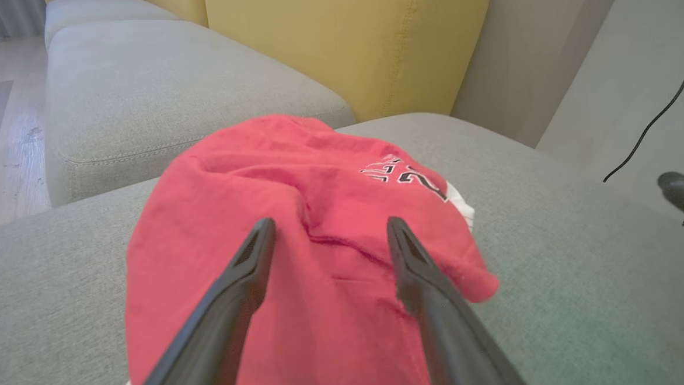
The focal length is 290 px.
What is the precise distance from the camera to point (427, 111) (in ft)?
2.398

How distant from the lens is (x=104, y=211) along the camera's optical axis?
0.243m

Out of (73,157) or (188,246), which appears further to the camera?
(73,157)

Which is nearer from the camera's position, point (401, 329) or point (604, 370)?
point (401, 329)

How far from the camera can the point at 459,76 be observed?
0.753 meters

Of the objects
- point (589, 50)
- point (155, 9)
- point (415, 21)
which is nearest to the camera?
point (415, 21)

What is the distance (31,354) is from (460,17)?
795 millimetres

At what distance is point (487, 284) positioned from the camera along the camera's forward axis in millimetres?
122

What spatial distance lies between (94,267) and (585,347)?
1.141ft

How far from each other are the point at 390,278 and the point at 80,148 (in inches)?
18.80

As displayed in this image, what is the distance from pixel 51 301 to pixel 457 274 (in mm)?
238

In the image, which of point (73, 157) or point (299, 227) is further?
point (73, 157)

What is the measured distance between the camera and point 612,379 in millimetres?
181

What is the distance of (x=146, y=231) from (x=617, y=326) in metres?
0.327

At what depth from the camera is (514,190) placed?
1.120 ft

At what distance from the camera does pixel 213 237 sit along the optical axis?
115 millimetres

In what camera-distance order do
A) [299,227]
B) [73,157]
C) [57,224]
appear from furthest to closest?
[73,157] > [57,224] > [299,227]

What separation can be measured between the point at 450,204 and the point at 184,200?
132 millimetres

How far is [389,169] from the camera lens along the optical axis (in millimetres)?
187

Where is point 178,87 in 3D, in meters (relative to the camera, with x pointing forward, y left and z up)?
(0.519, 0.302, 0.195)

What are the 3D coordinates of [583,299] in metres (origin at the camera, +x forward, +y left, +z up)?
(0.226, -0.193, -0.086)

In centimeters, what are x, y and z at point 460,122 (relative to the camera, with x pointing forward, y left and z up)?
(55.0, -22.3, 13.1)

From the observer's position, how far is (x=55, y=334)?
0.145m
